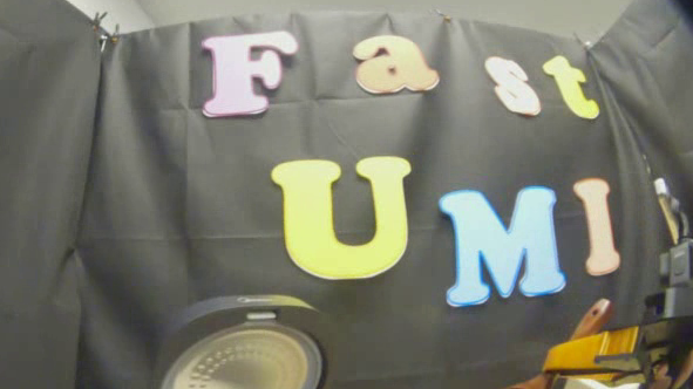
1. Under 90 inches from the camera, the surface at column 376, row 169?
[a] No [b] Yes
b
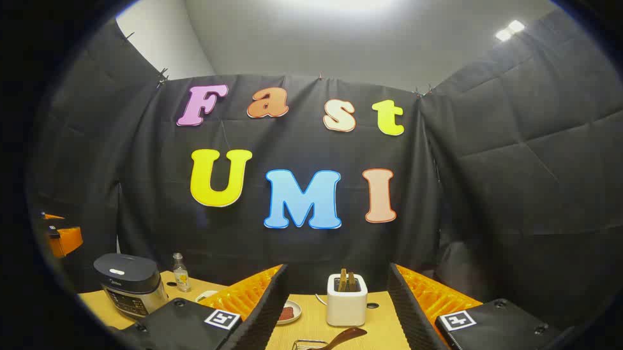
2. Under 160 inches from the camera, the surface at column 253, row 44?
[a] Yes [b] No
a
